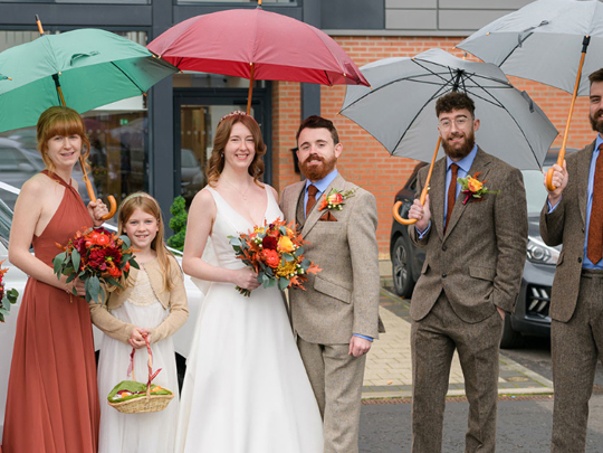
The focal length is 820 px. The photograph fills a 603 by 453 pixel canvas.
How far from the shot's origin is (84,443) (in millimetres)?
4274

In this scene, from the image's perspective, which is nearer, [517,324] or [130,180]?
[517,324]

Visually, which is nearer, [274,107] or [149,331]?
[149,331]

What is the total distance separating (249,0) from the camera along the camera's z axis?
12.5 m

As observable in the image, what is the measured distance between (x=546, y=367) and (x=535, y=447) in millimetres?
2536

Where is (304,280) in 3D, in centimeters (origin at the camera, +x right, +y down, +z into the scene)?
(1, 27, 412)

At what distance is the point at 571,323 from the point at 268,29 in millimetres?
2255

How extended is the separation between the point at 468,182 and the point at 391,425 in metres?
2.73

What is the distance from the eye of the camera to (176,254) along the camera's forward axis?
602 cm

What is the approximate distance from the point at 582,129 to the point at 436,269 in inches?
416

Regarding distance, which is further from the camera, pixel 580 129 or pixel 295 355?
pixel 580 129

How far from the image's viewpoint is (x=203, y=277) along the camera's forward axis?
423cm

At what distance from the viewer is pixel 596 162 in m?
4.50

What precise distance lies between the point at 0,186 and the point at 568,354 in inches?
155

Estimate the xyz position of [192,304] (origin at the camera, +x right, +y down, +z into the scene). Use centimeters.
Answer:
(-68, 49, 509)

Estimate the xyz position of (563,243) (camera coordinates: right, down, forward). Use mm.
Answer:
(1450, 93, 4608)

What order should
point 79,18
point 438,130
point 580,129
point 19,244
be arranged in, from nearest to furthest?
point 19,244
point 438,130
point 79,18
point 580,129

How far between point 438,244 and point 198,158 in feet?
28.9

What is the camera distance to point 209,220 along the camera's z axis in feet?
14.0

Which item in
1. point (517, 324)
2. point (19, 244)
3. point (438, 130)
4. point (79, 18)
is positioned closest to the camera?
point (19, 244)

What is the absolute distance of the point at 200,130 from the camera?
13.1 meters

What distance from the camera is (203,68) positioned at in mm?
4931

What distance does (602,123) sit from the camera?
14.6ft
